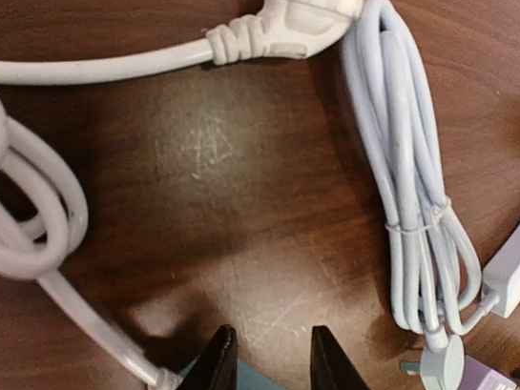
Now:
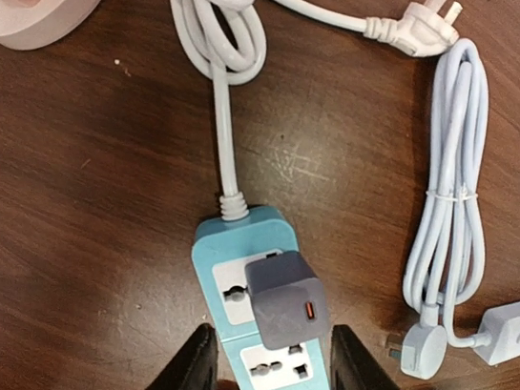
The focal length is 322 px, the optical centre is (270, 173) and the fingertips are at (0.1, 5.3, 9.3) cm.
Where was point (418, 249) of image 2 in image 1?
[399, 288]
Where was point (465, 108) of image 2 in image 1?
[408, 110]
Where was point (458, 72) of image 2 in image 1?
[383, 60]
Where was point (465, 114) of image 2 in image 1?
[410, 119]
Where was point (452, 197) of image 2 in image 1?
[423, 225]
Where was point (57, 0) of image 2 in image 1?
out of view
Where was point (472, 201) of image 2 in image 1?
[448, 214]
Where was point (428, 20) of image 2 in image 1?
out of view
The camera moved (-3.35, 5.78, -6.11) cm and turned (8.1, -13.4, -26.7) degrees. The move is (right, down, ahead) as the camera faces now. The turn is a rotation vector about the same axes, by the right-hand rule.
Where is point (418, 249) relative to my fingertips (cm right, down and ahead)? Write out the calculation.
Match in image 1: (399, 288)
Lens distortion: noticeable, but triangulation still works here
Corrected for the turn = (399, 288) rotated by (-8.1, 13.4, 26.7) degrees = (415, 434)
Shift in y = 434 - 249 = 185 px
Pixels from centre = 434 - 173 = 261 px
Depth = (focal length * move down - pixels from centre * move ahead) / shift = (322 * 5.78 - 261 * (-6.11)) / 185 = (1861.16 - (-1594.71)) / 185 = 3455.87 / 185 = 18.7 cm
Right of the camera ≈ 9.5 cm
Down from the camera ≈ 4.8 cm
Offset = (right, down, depth) - fingertips = (9.5, 4.8, 18.7) - (0.1, 5.3, 9.3) = (9.4, -0.5, 9.4) cm
Between the fingers? no
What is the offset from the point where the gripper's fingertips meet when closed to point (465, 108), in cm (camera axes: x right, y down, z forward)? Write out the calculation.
Match in image 1: (408, 110)
Lens distortion: too large to triangulate
Estimated depth ≈ 15.3 cm
Right of the camera ≈ 10.7 cm
Down from the camera ≈ -3.6 cm
Offset = (right, down, depth) - fingertips = (10.7, -3.6, 15.3) - (0.1, 5.3, 9.3) = (10.6, -8.9, 6.0) cm
Between the fingers? no
